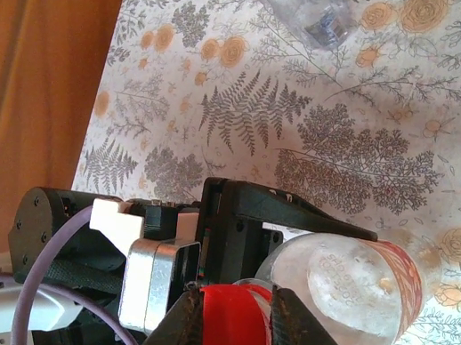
Q1. Sweeping the bottle at pixel (310, 3) away from the red cap at pixel (234, 323) means moving it which way in the image, left or right?
A1. right

Q2. Told to pick the object farther right in the photo, which should the robot choose: the red cap at pixel (234, 323) or the bottle at pixel (310, 3)?
A2. the bottle

